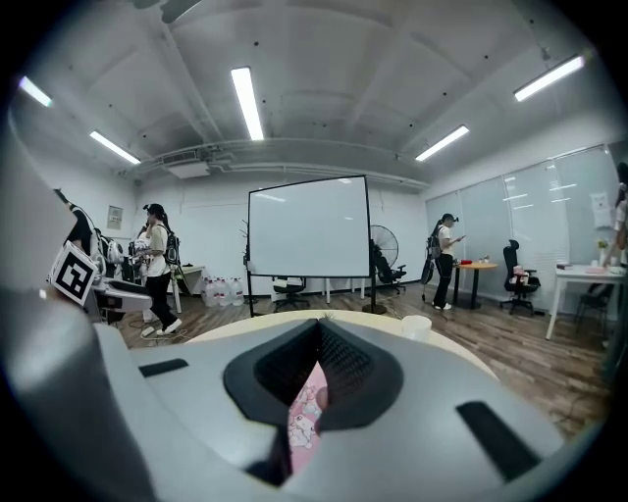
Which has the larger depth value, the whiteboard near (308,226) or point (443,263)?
Of the two, the whiteboard near (308,226) and point (443,263), the farther is point (443,263).

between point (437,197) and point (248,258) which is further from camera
Between point (437,197) and point (248,258), the object deeper in the scene is point (437,197).

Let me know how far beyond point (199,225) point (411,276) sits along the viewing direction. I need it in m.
The distance from the camera to point (411,276) exceeds that to point (199,225) by 0.83 m.

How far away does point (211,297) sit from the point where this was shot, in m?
The estimated depth of point (211,297) from the camera is 2.45 m.

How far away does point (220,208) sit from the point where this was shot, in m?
The camera depth at point (220,208) is 2.95 m.

